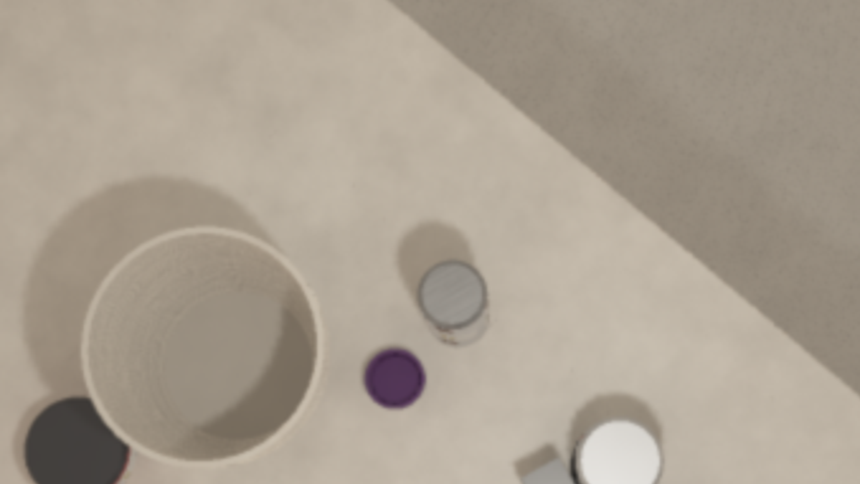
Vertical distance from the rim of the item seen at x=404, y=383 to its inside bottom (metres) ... 0.014
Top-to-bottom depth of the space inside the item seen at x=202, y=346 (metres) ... 0.148
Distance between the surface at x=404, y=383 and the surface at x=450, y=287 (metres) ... 0.149
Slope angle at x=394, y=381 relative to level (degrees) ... 0
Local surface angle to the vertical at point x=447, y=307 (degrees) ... 89
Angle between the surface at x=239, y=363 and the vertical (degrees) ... 90
